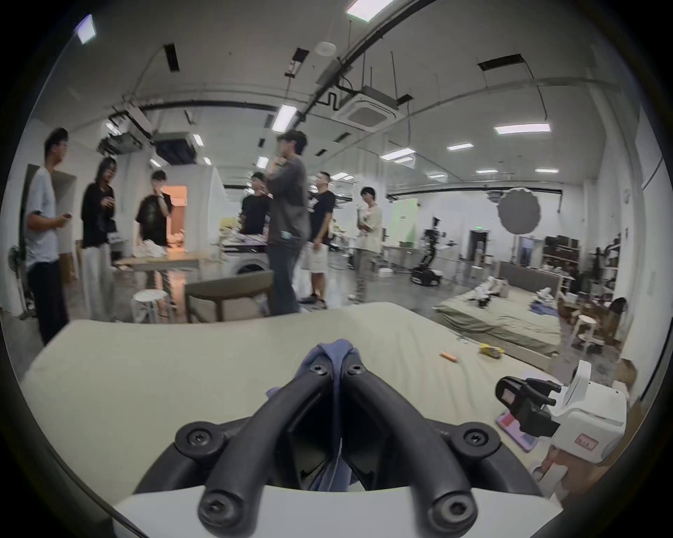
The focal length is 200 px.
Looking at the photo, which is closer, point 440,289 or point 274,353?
point 274,353

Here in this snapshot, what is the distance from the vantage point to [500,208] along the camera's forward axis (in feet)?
8.339

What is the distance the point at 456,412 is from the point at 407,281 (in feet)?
14.212

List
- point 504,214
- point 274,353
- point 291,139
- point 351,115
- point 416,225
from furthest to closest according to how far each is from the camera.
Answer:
point 416,225 → point 351,115 → point 504,214 → point 291,139 → point 274,353

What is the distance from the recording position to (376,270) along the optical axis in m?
5.540

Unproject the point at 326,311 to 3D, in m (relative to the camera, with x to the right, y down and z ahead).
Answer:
(-0.060, 0.231, 1.062)

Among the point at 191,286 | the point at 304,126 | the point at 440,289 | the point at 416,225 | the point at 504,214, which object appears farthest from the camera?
the point at 304,126

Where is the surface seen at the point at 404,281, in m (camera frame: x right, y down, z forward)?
(1.574, 0.280, 4.481)

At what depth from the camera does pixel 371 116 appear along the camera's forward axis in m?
2.956

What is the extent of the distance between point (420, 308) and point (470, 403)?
2.580 meters

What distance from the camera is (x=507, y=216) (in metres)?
2.434

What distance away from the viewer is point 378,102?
2.511m

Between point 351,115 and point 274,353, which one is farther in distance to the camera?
point 351,115

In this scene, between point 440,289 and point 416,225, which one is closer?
point 440,289

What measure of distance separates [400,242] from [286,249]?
4504mm

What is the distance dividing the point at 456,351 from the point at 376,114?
12.675 ft

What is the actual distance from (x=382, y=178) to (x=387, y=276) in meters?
4.636

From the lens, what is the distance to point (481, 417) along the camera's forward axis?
1.144 feet

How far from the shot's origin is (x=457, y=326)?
146.3 centimetres

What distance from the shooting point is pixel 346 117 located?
3.095 m

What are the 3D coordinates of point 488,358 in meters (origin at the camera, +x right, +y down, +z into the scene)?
(0.637, 0.375, 0.625)

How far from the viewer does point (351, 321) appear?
97.4 centimetres

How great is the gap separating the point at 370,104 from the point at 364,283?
2999 mm
